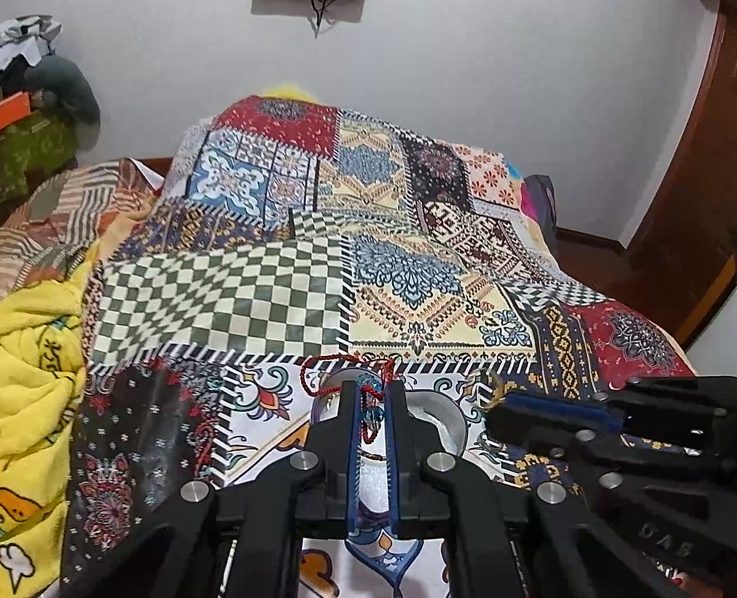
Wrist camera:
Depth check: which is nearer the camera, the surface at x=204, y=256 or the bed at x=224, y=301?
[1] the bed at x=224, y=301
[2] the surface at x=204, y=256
1

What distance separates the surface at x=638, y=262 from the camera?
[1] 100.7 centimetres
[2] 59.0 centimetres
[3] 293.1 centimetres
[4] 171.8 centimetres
4

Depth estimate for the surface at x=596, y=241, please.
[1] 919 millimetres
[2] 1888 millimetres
2

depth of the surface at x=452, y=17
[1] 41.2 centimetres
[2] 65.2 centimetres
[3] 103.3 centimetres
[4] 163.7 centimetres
3

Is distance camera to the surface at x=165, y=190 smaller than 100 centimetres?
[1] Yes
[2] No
1

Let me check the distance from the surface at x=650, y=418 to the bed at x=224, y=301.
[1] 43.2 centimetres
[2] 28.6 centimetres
2

